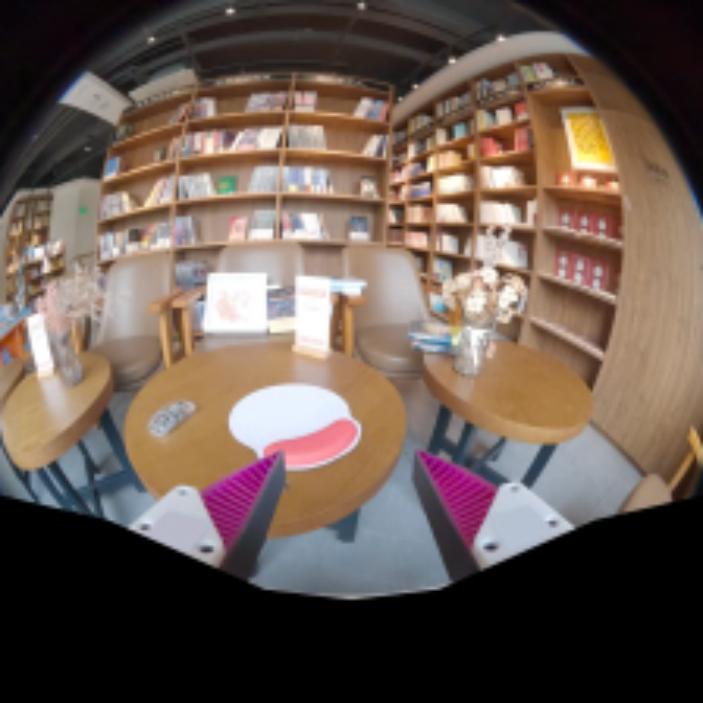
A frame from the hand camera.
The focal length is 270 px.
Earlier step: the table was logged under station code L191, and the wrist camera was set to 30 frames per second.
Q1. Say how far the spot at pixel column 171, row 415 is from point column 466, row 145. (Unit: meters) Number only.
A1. 3.48

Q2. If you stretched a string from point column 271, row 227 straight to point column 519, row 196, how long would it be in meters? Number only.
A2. 2.21

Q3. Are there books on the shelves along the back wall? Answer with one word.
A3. Yes

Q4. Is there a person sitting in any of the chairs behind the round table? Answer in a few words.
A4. No, the chairs are unoccupied.

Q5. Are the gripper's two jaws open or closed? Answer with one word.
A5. Open

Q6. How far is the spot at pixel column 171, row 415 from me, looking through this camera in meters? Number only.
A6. 0.44

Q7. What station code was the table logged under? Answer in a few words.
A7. Station code L191

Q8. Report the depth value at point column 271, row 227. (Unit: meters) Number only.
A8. 1.93

